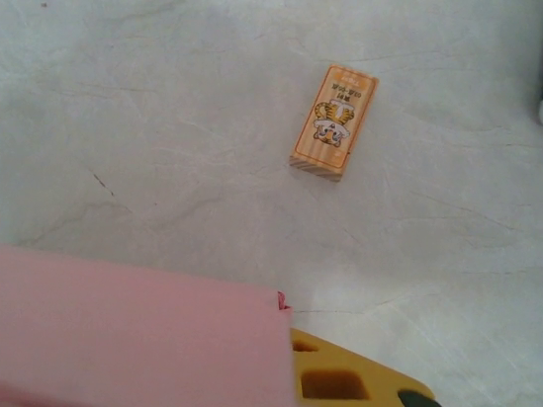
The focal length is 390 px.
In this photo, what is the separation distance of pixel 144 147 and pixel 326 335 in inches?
5.56

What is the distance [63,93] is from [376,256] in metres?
0.203

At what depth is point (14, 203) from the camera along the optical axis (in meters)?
0.212

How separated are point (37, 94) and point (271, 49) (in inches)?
5.63

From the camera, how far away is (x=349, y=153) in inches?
7.93

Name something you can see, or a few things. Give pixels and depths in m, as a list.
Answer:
- small wooden block [334, 122]: 0.205 m

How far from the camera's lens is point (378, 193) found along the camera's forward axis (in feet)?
0.691

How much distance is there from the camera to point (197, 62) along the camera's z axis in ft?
0.763

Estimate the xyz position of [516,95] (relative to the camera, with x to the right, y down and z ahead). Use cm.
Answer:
(14.1, -6.2, 22.4)

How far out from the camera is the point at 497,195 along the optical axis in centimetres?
20.9

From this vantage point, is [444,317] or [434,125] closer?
[444,317]

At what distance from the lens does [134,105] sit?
0.226m

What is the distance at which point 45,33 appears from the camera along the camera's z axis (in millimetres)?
240

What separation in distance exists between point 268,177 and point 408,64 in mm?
109

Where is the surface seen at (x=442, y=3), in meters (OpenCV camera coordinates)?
(0.106, -0.124, 0.241)

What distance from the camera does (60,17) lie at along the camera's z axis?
243 millimetres

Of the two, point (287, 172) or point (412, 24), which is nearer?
point (287, 172)
